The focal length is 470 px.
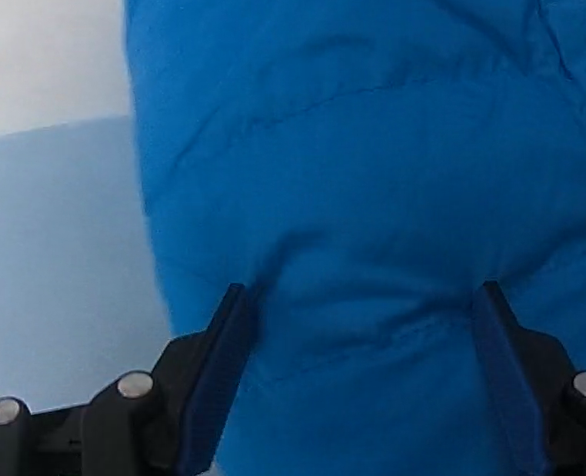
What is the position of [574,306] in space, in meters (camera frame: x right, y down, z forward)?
(0.083, 0.023, 0.123)

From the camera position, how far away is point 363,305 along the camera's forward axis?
0.380ft

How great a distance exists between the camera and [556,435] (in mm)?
64

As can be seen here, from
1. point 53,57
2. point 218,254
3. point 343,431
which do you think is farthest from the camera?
point 53,57

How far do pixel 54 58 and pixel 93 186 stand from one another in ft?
0.23

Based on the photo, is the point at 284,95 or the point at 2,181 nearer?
the point at 284,95

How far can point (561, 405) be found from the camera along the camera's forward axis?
0.07 meters

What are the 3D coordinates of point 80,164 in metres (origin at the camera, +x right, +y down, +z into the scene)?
(-0.093, -0.029, 0.188)

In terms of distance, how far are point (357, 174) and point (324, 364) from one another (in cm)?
5.2

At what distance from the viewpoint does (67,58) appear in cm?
19.8

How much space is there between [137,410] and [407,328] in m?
0.07

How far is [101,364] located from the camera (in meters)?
0.17

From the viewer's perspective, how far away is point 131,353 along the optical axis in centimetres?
17.5

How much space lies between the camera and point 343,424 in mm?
111

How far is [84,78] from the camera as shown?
19.8cm

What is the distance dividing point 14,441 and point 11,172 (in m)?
0.15

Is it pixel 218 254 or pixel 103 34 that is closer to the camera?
pixel 218 254

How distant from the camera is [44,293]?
0.17 meters

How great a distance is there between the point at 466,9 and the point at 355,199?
0.267 feet

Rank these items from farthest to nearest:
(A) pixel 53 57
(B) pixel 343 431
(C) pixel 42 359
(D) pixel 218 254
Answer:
(A) pixel 53 57 > (C) pixel 42 359 > (D) pixel 218 254 > (B) pixel 343 431

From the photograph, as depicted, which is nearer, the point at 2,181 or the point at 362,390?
the point at 362,390

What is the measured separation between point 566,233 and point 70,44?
0.23 meters

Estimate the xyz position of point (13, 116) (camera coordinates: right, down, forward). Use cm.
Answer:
(-13.2, -5.1, 18.7)
